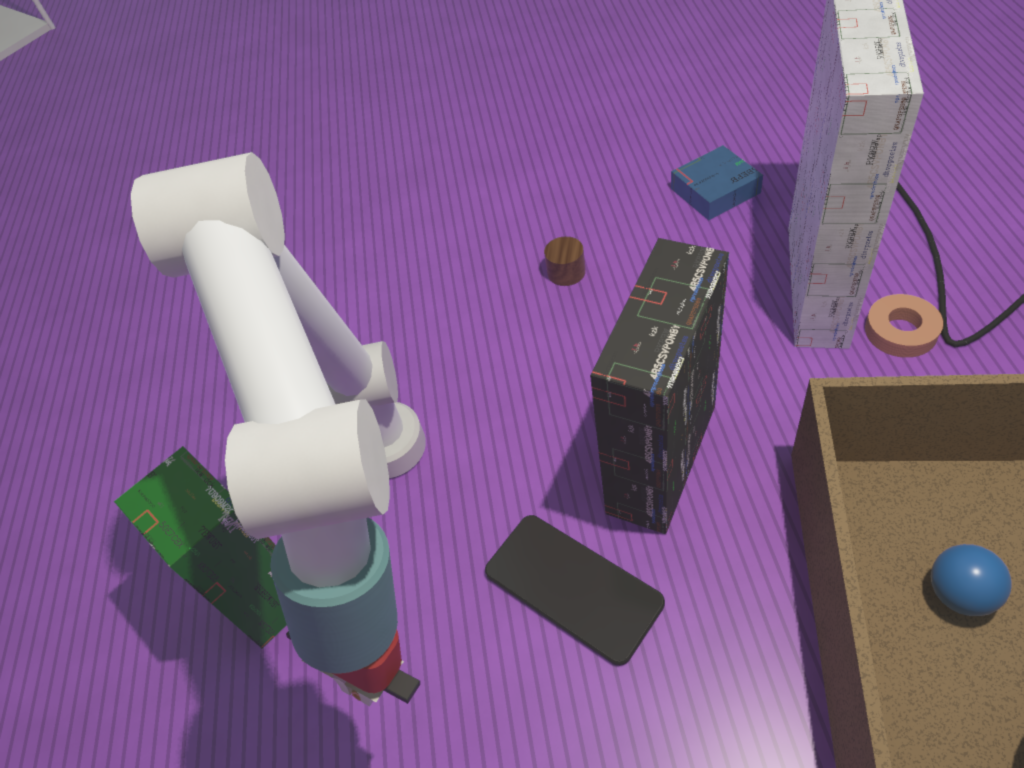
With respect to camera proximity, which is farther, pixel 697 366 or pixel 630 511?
pixel 630 511

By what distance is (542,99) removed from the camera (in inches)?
46.21

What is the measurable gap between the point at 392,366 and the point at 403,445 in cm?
8.4

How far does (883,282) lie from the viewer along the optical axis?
0.876 m

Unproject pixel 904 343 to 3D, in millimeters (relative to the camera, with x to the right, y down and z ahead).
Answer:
(389, -40, 800)

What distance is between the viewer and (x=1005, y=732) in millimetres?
597

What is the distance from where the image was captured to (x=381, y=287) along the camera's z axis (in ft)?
3.230

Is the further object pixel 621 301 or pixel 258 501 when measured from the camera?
pixel 621 301

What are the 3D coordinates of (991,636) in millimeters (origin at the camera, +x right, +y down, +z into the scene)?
(379, 200, 639)

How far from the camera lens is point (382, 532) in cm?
45.9

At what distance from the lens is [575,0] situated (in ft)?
4.362

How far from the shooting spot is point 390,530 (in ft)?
2.554

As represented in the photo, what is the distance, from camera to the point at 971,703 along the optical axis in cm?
61.2

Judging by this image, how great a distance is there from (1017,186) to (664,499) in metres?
0.613

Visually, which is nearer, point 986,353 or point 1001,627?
point 1001,627

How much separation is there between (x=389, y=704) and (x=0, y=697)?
0.365 m

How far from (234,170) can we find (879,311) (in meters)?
0.660
